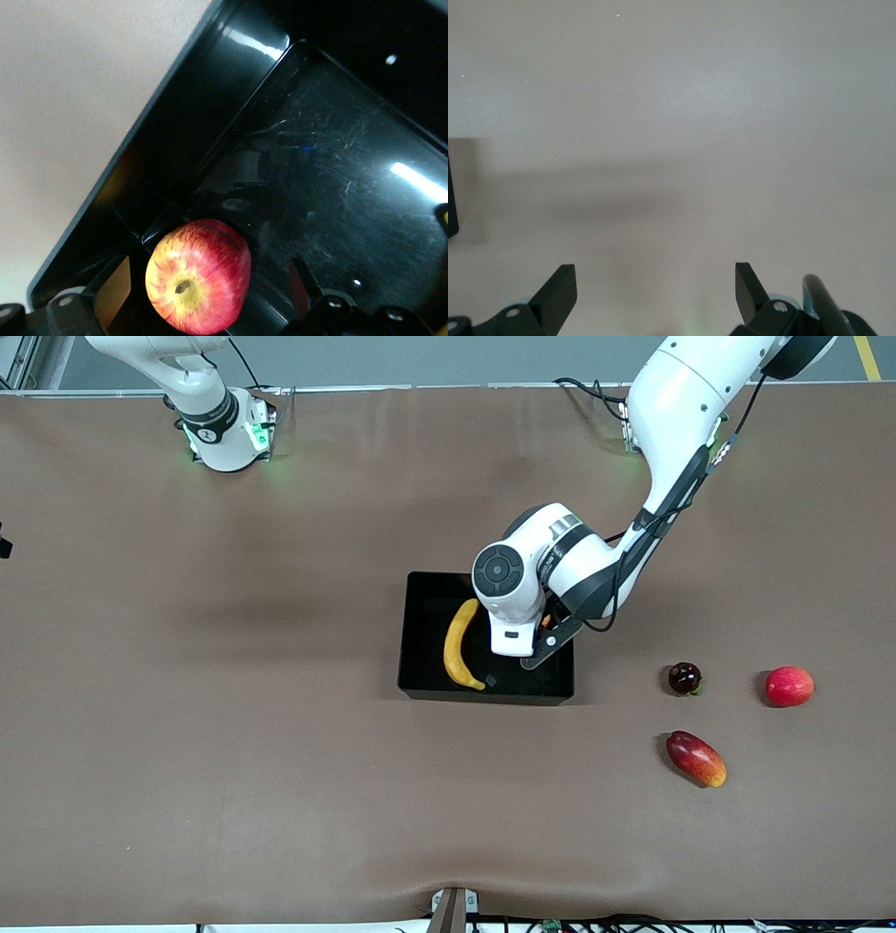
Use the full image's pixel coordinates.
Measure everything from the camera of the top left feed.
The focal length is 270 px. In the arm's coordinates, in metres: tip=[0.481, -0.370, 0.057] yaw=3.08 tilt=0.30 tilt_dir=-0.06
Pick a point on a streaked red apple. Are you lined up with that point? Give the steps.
Streaked red apple: pixel (198, 276)
Spot straight below the gripper: (209, 273)
Offset right in the picture ≈ -0.006 m
Offset up in the picture ≈ -0.002 m
Picture right, in the arm's axes = (cos(yaw), sin(yaw)) = (cos(3.08), sin(3.08)) = (-0.998, 0.062)
Picture up, in the arm's axes = (-sin(yaw), cos(yaw)) = (-0.062, -0.998)
Move = offset right × picture right + offset up × picture up = -0.006 × (-0.998, 0.062) + (-0.002) × (-0.062, -0.998) = (0.006, 0.002) m
Goal = tip + move = (0.481, -0.370) + (0.006, 0.002) = (0.487, -0.368) m
Distance to move = √(0.006² + 0.002²) = 0.006 m
Lined up (within 0.02 m)? 0.006 < 0.02, so yes
